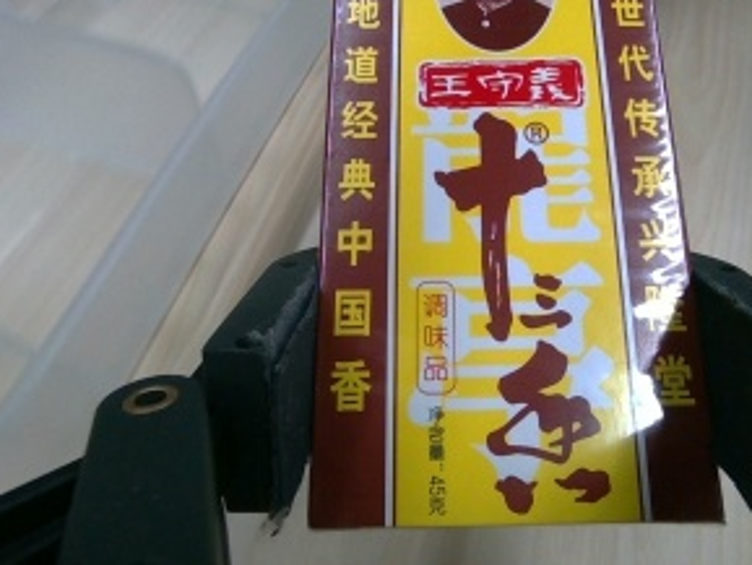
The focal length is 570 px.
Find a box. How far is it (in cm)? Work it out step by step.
Location: (513, 402)
Opposite edges: (323, 234), (683, 234)
Span in pixels = 683 - 323 = 360 px
True span ~ 5.5 cm
Depth = focal length * true span / span in pixels = 570 * 5.5 / 360 = 8.7 cm
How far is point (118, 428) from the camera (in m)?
0.058
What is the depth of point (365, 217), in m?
0.087
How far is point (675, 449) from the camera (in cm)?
7.8
